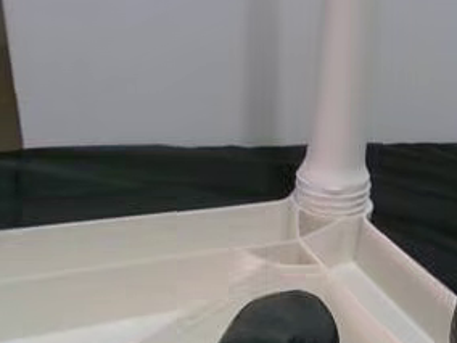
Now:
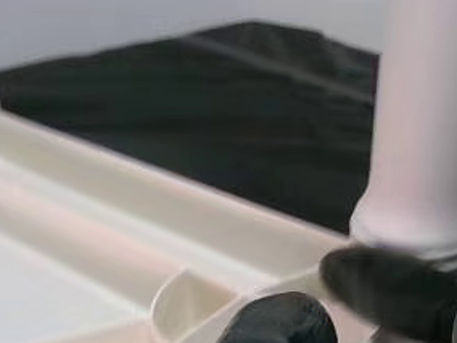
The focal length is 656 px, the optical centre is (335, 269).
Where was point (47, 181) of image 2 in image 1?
[405, 302]
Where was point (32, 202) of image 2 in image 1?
[396, 324]
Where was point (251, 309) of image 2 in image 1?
on the gripper
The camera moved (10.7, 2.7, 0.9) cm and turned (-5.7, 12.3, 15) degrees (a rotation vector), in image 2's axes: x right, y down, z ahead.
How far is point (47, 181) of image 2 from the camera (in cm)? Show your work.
In image 1: (405, 302)
Lens distortion: small
With the camera's turn undone = (405, 302) rotated by (5.7, -12.3, -15) degrees = (263, 236)
Parallax in x = 263 - 47 = 216 px
Pixels from centre = 263 - 335 = -72 px
Depth = (focal length * move right - pixels from centre * move ahead) / parallax = (656 * 10.7 - (-72) * 0.9) / 216 = (7019.2 - (-64.8)) / 216 = 7084 / 216 = 32.8 cm
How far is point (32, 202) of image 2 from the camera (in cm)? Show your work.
In image 1: (396, 324)
Lens distortion: small
With the camera's turn undone = (396, 324) rotated by (5.7, -12.3, -15) degrees = (260, 260)
Parallax in x = 260 - 32 = 228 px
Pixels from centre = 260 - 335 = -75 px
Depth = (focal length * move right - pixels from centre * move ahead) / parallax = (656 * 10.7 - (-75) * 0.9) / 228 = (7019.2 - (-67.5)) / 228 = 7086.7 / 228 = 31.1 cm
